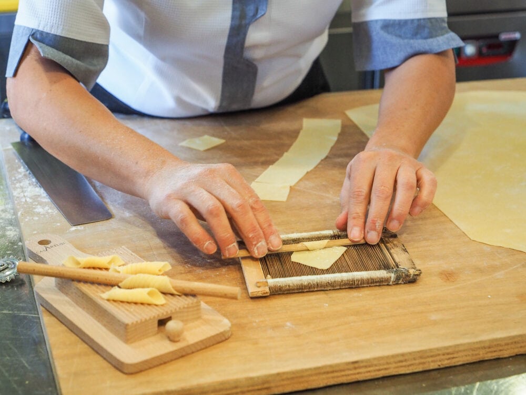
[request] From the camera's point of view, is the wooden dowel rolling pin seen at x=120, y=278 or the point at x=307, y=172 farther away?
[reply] point at x=307, y=172
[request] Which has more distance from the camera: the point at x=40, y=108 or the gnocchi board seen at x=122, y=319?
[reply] point at x=40, y=108
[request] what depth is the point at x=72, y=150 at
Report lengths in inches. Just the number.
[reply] 44.1
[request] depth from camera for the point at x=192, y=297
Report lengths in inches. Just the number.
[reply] 34.9
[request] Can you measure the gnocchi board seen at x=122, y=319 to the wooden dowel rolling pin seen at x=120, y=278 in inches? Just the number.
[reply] 2.3
